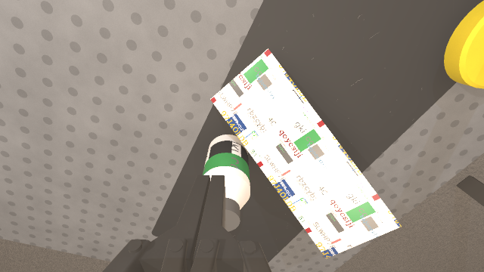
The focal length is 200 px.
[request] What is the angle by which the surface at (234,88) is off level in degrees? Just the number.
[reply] 26
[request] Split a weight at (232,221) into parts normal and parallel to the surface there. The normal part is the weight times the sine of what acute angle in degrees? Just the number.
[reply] 90
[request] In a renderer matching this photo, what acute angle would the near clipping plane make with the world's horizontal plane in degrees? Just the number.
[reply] 30
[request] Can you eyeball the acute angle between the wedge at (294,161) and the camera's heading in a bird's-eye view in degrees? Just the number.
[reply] 39
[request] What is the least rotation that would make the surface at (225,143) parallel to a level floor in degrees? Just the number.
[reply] 90
